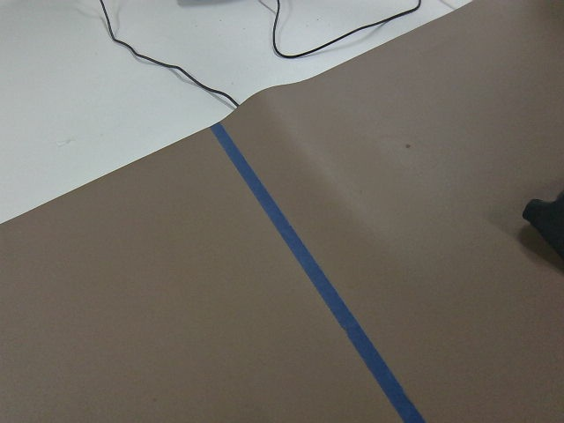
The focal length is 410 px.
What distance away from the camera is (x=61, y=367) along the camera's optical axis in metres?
0.264

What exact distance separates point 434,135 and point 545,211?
10.1 cm

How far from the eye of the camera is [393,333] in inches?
9.85

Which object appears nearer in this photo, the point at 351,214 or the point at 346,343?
the point at 346,343

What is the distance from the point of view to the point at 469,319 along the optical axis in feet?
0.817

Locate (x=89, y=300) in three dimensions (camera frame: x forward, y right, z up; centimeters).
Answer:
(28.7, -13.5, -6.1)

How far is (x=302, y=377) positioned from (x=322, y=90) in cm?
24.9

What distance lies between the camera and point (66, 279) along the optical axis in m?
0.298

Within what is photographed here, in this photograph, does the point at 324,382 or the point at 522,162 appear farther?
the point at 522,162

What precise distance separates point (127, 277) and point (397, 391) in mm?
195

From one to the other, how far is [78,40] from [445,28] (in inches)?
21.92

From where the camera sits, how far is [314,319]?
10.28 inches

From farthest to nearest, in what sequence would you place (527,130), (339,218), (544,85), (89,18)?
(89,18)
(544,85)
(527,130)
(339,218)

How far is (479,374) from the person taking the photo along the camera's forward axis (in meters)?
0.231

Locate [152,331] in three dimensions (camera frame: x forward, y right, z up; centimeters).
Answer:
(27.0, -8.5, -7.8)

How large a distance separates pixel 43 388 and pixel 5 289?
0.086 metres

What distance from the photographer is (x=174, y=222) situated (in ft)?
1.030

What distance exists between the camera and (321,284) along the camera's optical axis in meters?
0.273

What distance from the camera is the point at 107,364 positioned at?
261mm

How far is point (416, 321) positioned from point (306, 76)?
1.278 feet

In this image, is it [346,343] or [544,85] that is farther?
[544,85]

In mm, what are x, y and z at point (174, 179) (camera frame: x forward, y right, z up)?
(337, -89, 28)

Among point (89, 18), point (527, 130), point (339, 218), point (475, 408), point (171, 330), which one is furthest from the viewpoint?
point (89, 18)
